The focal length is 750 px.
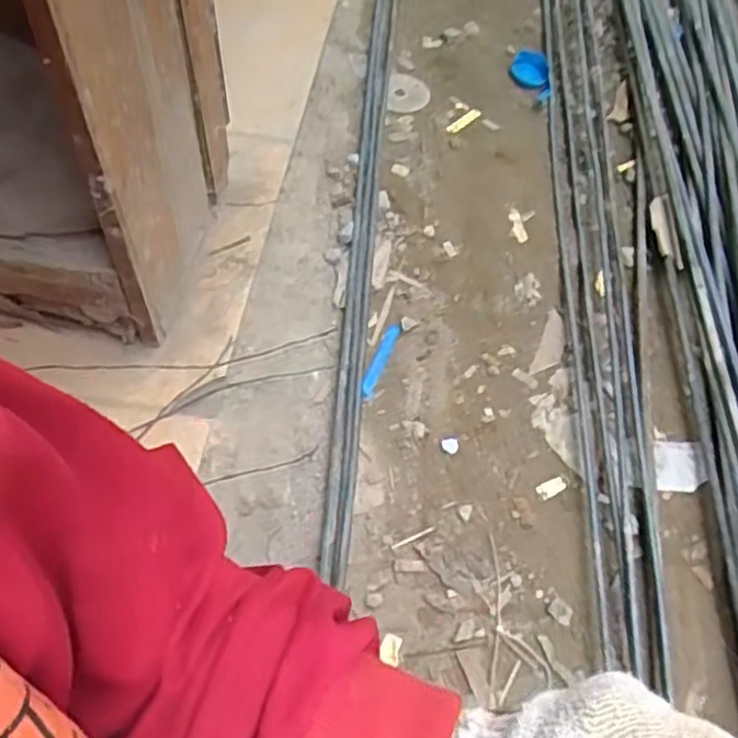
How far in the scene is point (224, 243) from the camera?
0.797 m

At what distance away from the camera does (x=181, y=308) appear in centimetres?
73.7

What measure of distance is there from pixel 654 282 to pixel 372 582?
487 mm

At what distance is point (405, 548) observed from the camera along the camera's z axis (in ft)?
2.271

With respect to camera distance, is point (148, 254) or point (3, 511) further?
point (148, 254)

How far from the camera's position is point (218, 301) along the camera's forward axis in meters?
0.769

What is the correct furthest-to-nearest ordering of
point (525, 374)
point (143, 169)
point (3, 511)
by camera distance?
point (525, 374)
point (143, 169)
point (3, 511)

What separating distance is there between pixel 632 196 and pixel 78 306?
26.86 inches

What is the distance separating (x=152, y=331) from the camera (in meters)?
0.708

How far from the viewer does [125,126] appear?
57.8cm

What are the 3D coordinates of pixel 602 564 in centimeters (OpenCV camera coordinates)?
(21.3, 17.8, 68.0)

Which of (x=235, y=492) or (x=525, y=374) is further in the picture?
(x=525, y=374)

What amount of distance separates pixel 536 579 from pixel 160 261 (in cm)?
44.6

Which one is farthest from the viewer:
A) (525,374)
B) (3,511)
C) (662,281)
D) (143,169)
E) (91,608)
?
(662,281)

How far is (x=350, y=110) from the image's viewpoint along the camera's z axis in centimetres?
97.8

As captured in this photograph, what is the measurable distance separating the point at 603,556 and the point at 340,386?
29.4 centimetres

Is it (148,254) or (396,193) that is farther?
(396,193)

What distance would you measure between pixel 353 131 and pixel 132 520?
783mm

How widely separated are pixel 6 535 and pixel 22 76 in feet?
2.473

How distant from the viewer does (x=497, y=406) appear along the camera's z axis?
77.5 cm

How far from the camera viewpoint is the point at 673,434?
2.518ft

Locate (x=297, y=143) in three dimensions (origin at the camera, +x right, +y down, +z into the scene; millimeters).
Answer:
(-86, -274, 904)

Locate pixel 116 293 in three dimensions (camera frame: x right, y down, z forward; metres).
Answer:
(-0.226, -0.068, 0.671)
